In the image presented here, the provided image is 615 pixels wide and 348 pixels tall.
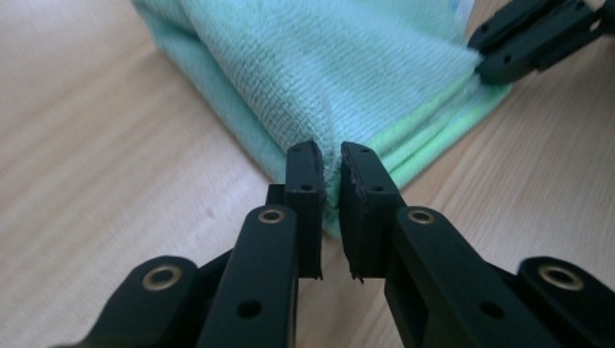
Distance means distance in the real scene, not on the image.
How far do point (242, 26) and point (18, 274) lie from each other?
0.108m

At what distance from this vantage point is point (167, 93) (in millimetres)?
134

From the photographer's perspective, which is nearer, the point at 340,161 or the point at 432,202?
the point at 340,161

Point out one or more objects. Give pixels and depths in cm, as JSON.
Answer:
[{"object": "cloth", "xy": [341, 65], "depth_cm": 11.0}]

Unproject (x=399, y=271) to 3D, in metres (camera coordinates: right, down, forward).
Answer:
(0.021, 0.022, 0.072)

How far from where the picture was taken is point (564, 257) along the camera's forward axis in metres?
0.129

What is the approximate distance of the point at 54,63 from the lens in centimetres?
13.2

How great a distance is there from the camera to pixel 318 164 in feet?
0.295

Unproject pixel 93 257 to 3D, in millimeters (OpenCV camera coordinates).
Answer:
(-72, 28, 106)

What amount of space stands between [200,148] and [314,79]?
0.054 m

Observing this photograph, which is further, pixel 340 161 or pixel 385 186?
pixel 340 161

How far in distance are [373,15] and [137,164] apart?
0.113m

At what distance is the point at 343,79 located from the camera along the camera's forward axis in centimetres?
10.9

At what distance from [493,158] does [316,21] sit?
3.95 inches

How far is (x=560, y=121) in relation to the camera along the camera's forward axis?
6.22 inches

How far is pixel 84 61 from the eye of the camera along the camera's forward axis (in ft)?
0.442

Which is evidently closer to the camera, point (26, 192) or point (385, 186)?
point (385, 186)

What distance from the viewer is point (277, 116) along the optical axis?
0.340ft
